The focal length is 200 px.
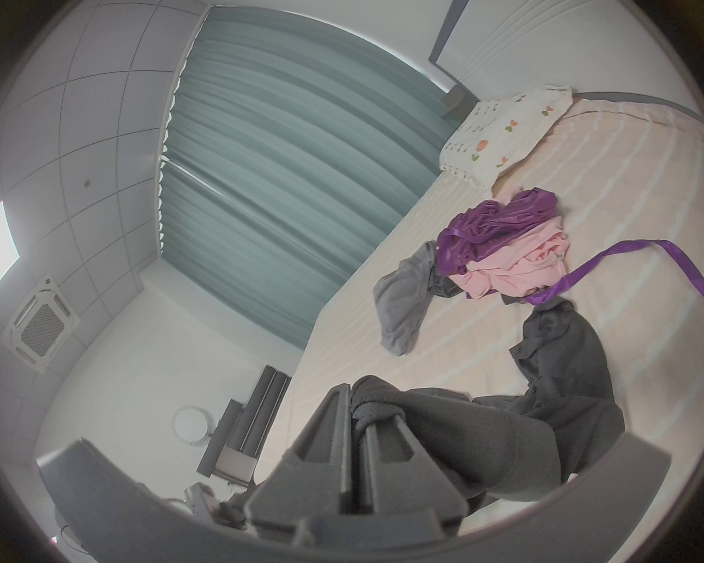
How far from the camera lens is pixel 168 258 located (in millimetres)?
2342

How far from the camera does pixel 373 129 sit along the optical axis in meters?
1.161

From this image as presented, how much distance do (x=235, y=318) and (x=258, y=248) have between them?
132.8 cm

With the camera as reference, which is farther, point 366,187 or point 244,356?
point 244,356

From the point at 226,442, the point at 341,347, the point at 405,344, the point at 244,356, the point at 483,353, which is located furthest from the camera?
the point at 244,356

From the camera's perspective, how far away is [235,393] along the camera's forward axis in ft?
7.327

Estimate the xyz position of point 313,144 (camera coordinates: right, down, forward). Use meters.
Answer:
(-0.284, -1.020, 1.279)

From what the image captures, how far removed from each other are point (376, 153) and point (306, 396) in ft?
5.184

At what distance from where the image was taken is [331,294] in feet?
6.911

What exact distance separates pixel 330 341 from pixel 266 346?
2.078 meters

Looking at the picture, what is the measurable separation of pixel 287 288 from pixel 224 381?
1664 mm

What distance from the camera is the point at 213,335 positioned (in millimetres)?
2359

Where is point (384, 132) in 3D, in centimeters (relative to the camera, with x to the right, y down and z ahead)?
(23.0, -103.1, 116.7)

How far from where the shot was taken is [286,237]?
5.854ft

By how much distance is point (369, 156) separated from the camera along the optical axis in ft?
4.198

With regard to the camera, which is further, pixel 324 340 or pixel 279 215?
pixel 279 215

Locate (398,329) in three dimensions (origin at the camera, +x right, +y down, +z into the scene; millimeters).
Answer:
(113, 115, 464)

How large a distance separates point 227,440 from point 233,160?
2940 mm

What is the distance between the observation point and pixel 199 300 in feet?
7.929

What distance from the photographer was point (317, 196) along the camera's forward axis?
4.973ft

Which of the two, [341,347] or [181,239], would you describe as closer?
[341,347]

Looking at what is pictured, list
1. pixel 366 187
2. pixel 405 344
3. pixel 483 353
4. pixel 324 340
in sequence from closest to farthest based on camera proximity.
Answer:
1. pixel 483 353
2. pixel 405 344
3. pixel 324 340
4. pixel 366 187

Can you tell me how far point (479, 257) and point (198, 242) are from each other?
2767 mm
